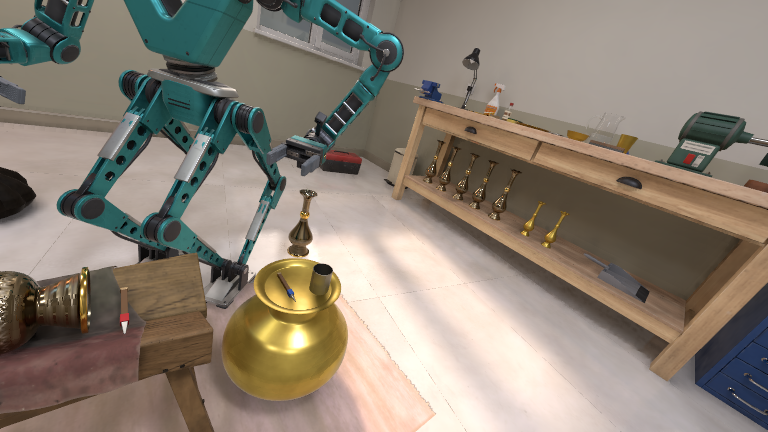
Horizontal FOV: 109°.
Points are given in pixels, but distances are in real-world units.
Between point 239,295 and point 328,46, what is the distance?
2.785 meters

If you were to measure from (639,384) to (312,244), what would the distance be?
1.644 m

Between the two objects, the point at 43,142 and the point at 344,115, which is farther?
the point at 43,142

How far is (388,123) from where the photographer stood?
3.370 metres

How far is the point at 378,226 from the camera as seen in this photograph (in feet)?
6.360

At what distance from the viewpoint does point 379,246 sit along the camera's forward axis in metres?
1.689

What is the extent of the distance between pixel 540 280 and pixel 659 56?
1.504m

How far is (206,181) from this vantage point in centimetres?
184.2

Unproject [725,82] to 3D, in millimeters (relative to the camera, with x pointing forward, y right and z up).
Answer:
(1459, 1796, 702)

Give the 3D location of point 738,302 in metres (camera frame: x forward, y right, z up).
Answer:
(1.113, 1.422, -0.347)

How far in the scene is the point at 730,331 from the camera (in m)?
1.360

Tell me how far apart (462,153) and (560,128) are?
0.821m

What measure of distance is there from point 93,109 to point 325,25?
8.034 ft

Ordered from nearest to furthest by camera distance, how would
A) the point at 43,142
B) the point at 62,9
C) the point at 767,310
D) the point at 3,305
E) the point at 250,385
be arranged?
the point at 3,305 < the point at 250,385 < the point at 62,9 < the point at 767,310 < the point at 43,142

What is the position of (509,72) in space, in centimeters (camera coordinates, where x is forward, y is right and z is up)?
(227.3, 102.8, 117.6)

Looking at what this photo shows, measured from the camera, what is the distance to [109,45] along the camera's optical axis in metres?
1.946

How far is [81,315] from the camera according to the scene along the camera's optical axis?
419mm

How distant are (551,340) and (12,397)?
1.643 m

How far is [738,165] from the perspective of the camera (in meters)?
1.445

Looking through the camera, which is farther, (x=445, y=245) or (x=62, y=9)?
(x=445, y=245)

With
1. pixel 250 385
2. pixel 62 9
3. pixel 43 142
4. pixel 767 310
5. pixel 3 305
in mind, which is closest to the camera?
pixel 3 305

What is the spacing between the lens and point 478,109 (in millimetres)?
2495

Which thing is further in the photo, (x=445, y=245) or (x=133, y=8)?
(x=445, y=245)
